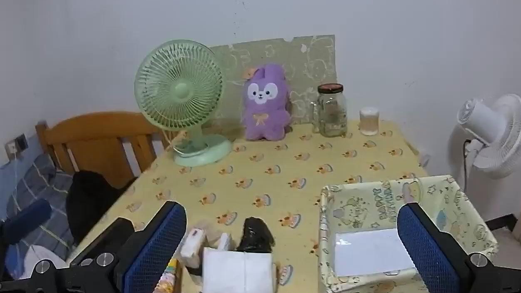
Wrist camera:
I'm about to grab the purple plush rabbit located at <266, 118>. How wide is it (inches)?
Approx. 5 in.
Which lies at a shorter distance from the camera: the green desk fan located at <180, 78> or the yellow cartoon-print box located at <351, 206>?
The yellow cartoon-print box.
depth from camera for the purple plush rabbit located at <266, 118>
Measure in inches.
Approx. 28 in.
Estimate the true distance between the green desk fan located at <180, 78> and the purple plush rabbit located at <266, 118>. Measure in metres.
Approx. 0.27 m.
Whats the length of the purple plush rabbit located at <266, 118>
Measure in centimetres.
Approx. 22 cm.
